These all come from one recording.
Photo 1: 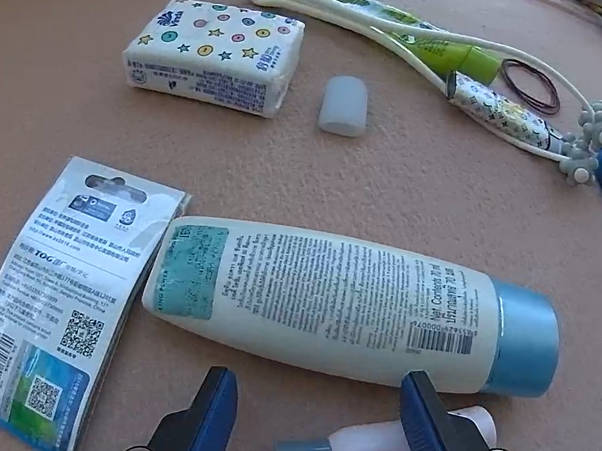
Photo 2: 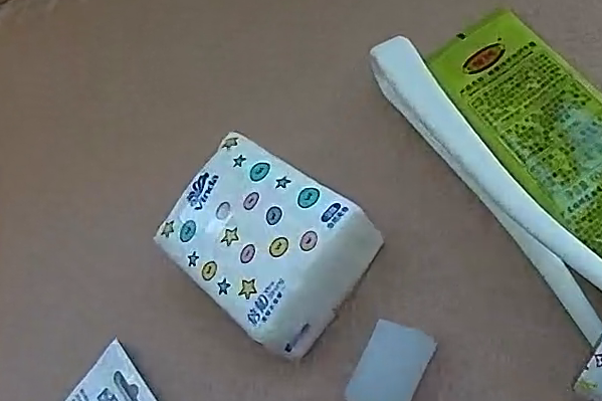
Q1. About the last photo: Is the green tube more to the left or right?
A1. Right

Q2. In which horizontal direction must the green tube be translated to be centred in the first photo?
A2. Left

